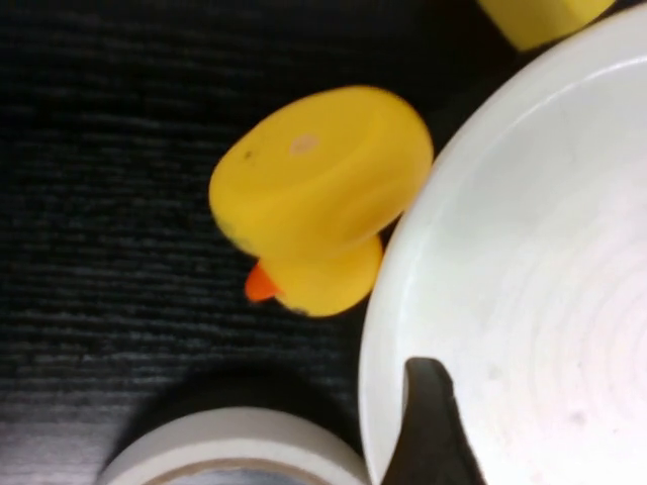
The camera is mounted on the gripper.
How much is the distance from the plate located at column 513, row 278 to the yellow toy duck located at column 306, row 191?
In the real scene, the plate located at column 513, row 278 and the yellow toy duck located at column 306, row 191 are separated by 2.9 inches, point to point.
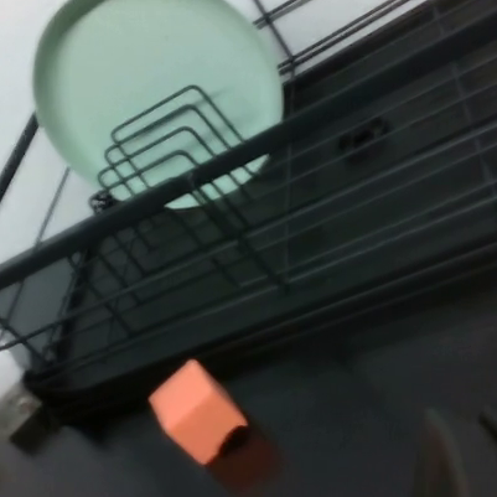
How much is the distance from the orange block located at column 196, row 412 to the rack located at column 414, row 172?
In the real scene, the orange block located at column 196, row 412 and the rack located at column 414, row 172 are separated by 8.5 inches, point to point.
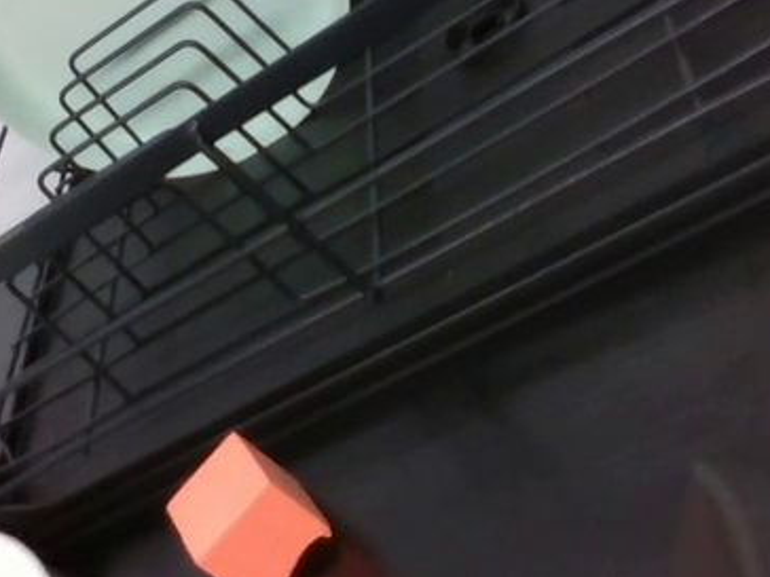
How much is the distance from the orange block located at column 246, row 518 to the rack located at column 639, row 1?
In the real scene, the orange block located at column 246, row 518 and the rack located at column 639, row 1 are separated by 10.0 inches, point to point.
